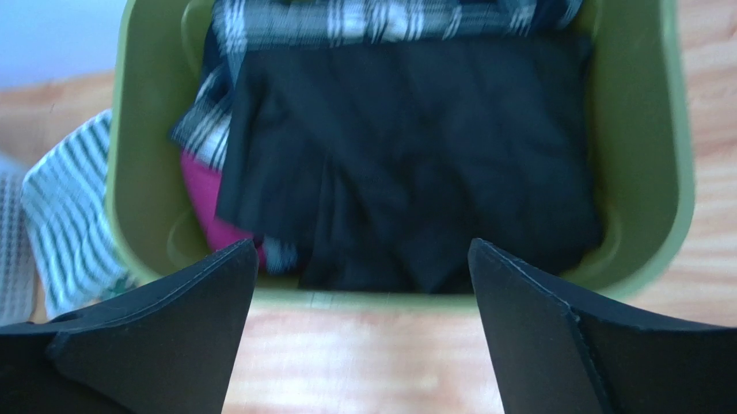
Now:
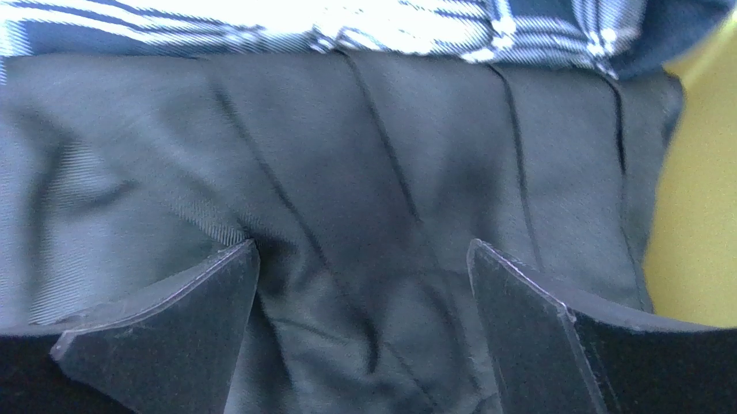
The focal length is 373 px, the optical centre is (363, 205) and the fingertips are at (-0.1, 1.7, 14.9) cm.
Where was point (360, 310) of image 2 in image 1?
[400, 172]
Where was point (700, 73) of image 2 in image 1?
[600, 24]
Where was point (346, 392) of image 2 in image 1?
[399, 218]
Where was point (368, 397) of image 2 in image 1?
[412, 222]
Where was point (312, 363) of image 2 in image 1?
[379, 206]
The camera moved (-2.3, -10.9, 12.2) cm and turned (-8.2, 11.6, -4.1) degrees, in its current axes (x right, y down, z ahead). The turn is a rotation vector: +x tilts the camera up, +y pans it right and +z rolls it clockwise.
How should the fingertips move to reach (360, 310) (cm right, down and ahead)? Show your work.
In image 1: (400, 172)
Lens distortion: small
With the camera's turn undone = (400, 172) rotated by (8.2, -11.6, 4.1) degrees = (328, 117)
Shift in y = 117 - 310 = -193 px
Pixels from centre = 117 - 205 = -88 px
Depth = (focal length * move down - pixels from centre * move ahead) / shift = (373 * (-10.9) - (-88) * 12.2) / (-193) = (-4065.7 - (-1073.6)) / (-193) = -2992.1 / (-193) = 15.5 cm
Right of the camera = (x - centre x) * depth / focal length = (360 - 363) * 15.5 / 373 = -0.1 cm
Down from the camera = (y - centre y) * depth / focal length = (310 - 205) * 15.5 / 373 = 4.4 cm
Offset = (right, down, depth) - fingertips = (-0.1, 4.4, 15.5) - (-0.1, 1.7, 14.9) = (0.0, 2.7, 0.6) cm
Would the fingertips close on that exact spot? no
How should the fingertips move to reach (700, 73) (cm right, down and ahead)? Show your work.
In image 1: (600, 24)
Lens distortion: small
With the camera's turn undone = (600, 24) rotated by (8.2, -11.6, 4.1) degrees = (531, -8)
Shift in x = 531 - 700 = -169 px
Pixels from centre = 531 - 363 = 168 px
Depth = (focal length * move right - pixels from centre * move ahead) / shift = (373 * (-2.3) - 168 * 12.2) / (-169) = (-857.9 - 2049.6) / (-169) = -2907.5 / (-169) = 17.2 cm
Right of the camera: about 15.7 cm
Down from the camera: about -6.2 cm
Offset = (right, down, depth) - fingertips = (15.7, -6.2, 17.2) - (-0.1, 1.7, 14.9) = (15.8, -7.9, 2.3) cm
Would the fingertips close on that exact spot? no
